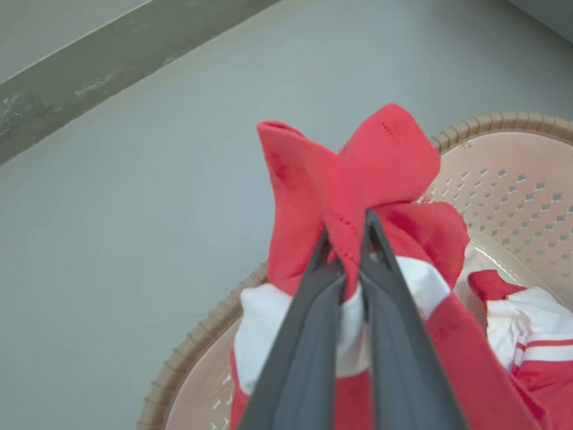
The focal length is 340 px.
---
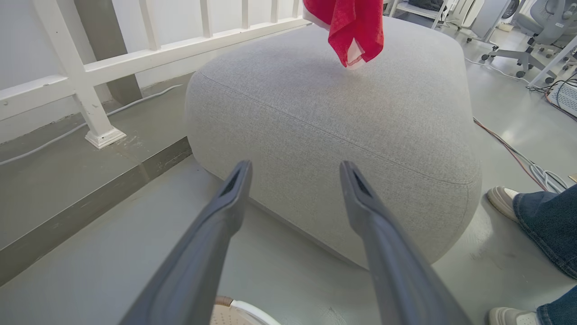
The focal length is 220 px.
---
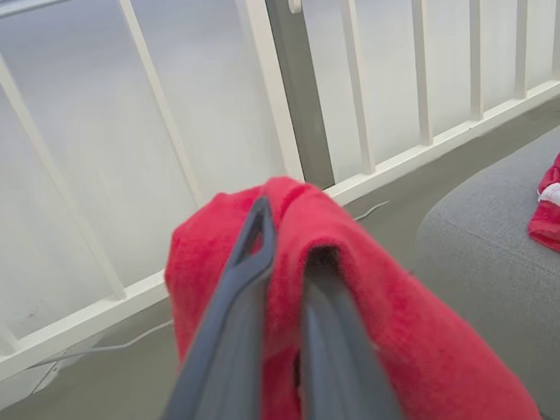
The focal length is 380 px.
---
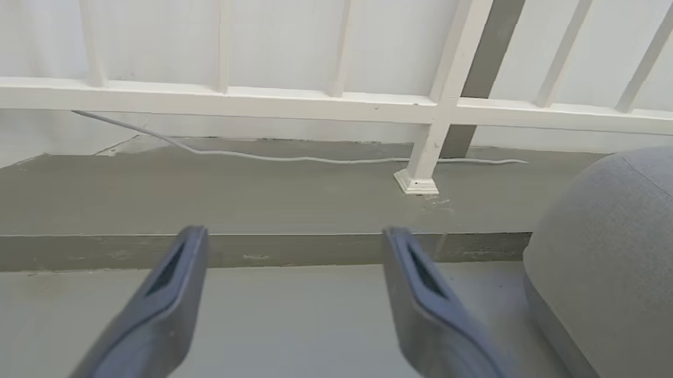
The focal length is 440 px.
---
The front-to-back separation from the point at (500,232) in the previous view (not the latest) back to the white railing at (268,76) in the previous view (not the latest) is 142 mm.
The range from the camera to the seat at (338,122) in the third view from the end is 329 mm.
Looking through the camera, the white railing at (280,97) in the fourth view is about 728 mm away.
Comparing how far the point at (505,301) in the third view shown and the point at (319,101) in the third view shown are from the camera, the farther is the point at (319,101) in the third view shown.
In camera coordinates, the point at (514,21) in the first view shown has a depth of 379 mm.
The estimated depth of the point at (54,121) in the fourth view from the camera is 774 mm.
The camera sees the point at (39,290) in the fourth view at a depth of 611 mm.
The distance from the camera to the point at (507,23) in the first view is 380 mm.
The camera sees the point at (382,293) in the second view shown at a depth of 65 mm.
